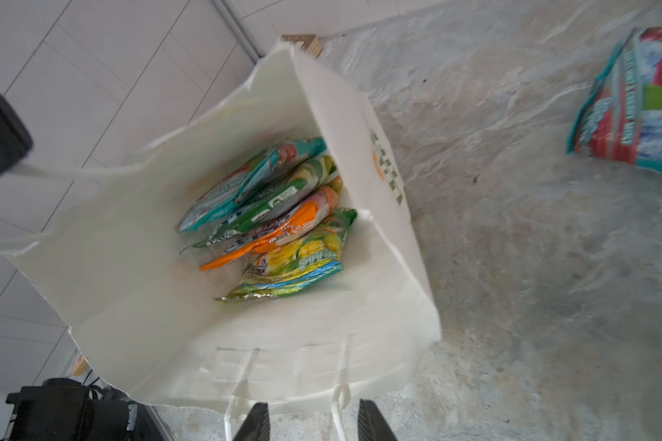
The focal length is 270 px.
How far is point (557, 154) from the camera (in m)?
0.26
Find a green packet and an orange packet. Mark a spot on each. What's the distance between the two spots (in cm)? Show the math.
Green packet: at (305, 261), depth ≈ 25.5 cm
Orange packet: at (294, 224), depth ≈ 25.4 cm
Offset in the image plane ≈ 3.4 cm
Depth offset = 25.5 − 25.4 = 0.1 cm
Straight-line distance = √(offset in the image plane² + depth offset²) = √(3.4² + 0.1²) = 3.4 cm
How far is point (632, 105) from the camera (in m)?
0.21
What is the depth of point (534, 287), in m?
0.23
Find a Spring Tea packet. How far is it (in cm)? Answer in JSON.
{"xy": [270, 164], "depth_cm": 24.3}
